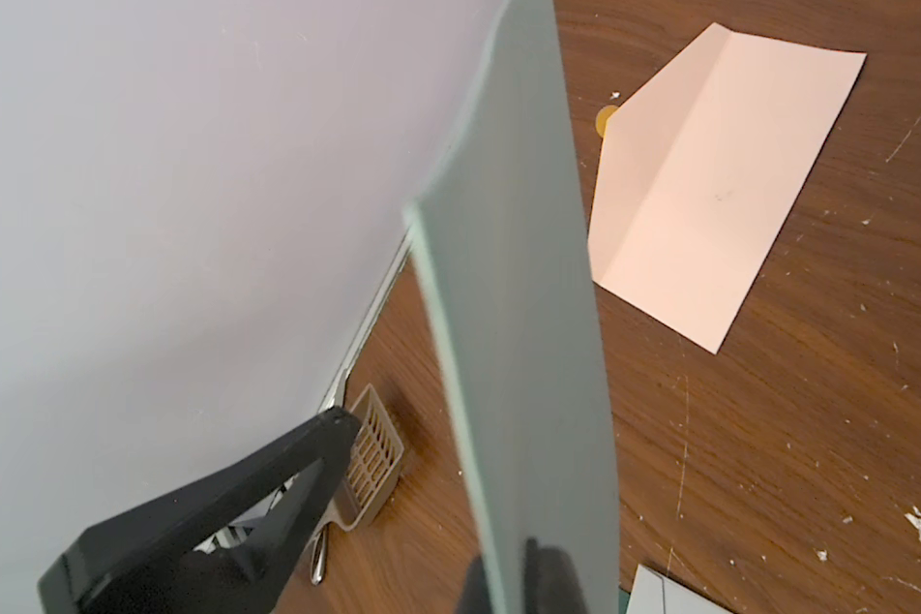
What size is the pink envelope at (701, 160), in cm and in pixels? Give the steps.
True size ≈ 23.6 cm
Opposite edges: (630, 302), (763, 38)
Size in pixels = √((763 − 630)² + (302 − 38)²) = 296 px
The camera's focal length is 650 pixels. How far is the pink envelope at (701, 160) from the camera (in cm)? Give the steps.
Depth = focal length × true size / size in pixels = 650 × 23.6 / 296 = 51.8 cm
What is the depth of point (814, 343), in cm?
43.0
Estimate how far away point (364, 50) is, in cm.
66.9
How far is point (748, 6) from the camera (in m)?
0.57
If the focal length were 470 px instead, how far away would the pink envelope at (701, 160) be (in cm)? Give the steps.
Depth = focal length × true size / size in pixels = 470 × 23.6 / 296 = 37.5 cm
